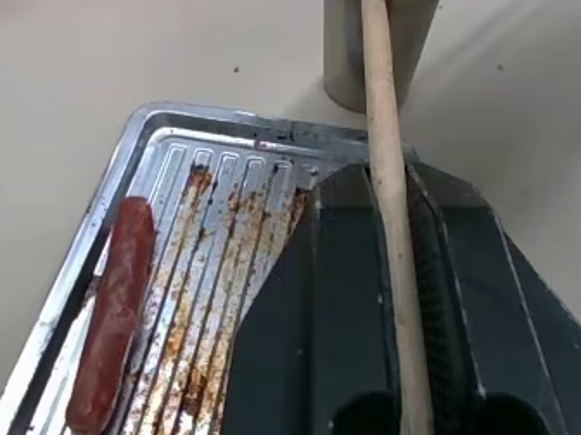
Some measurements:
Q1. Any skewer in view? (Y/N)
A1. Y

Q2. depth from camera for the point at <59, 194>
In millimetres, please.
A2. 305 millimeters

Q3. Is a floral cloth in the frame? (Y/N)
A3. N

